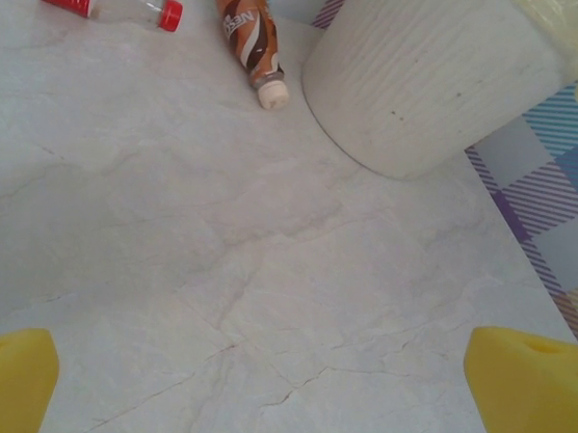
Q: Which way, left or right, should the pale-yellow bin near (429, 60) be dragged across the image to reach the white cap near (273, 95)?
A: left
Q: Would the gripper fingertips overshoot the pale-yellow bin near (429, 60) given a forward move of 0.1 meters?
A: No
